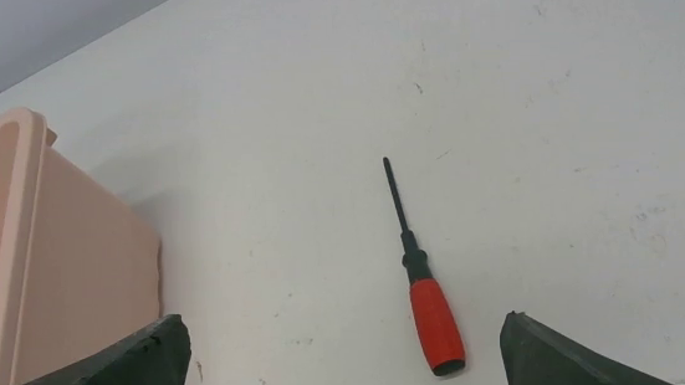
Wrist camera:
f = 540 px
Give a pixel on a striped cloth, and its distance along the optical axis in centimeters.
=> not in this picture
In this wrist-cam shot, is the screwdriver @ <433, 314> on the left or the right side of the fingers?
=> right
